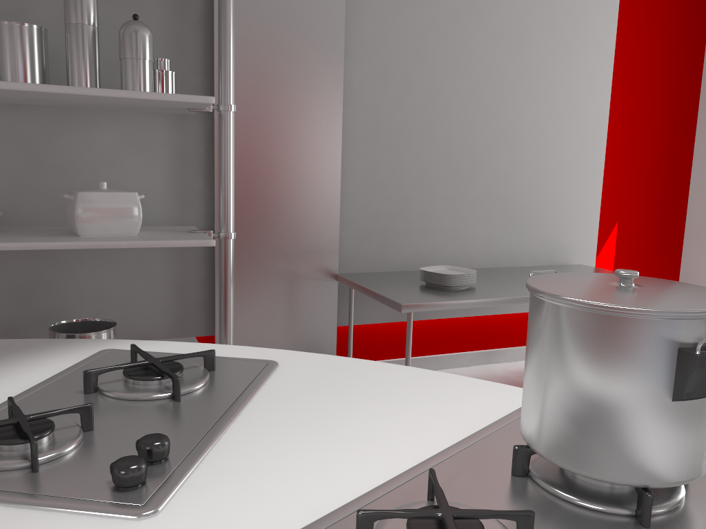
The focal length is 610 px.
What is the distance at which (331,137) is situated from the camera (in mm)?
2882

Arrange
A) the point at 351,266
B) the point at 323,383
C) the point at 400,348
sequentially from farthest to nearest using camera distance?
the point at 400,348 → the point at 351,266 → the point at 323,383

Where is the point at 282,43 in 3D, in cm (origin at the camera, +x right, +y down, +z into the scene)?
(-32, -99, 273)

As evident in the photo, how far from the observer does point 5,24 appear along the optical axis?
2.00 meters

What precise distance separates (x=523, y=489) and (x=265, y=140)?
2368 millimetres

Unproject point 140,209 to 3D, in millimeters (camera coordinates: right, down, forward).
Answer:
(-792, -207, 2284)

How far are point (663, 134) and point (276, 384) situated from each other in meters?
4.10

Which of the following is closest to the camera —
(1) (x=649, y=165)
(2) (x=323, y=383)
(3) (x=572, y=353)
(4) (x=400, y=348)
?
(3) (x=572, y=353)

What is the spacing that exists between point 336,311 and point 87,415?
234 cm

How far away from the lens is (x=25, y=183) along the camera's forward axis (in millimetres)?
2489

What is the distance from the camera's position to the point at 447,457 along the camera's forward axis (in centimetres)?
66

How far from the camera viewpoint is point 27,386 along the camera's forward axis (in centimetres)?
85

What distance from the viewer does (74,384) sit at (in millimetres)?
848

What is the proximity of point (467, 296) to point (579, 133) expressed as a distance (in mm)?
1550

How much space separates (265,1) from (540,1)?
1543 mm

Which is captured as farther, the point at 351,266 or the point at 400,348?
the point at 400,348

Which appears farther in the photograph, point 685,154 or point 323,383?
point 685,154

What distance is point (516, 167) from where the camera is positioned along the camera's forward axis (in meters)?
3.39

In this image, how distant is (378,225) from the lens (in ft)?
10.2

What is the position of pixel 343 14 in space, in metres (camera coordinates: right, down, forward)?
(-0.04, -1.15, 2.81)

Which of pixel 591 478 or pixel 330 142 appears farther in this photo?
pixel 330 142

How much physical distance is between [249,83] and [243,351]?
1933 millimetres

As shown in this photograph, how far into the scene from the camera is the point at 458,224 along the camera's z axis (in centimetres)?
330
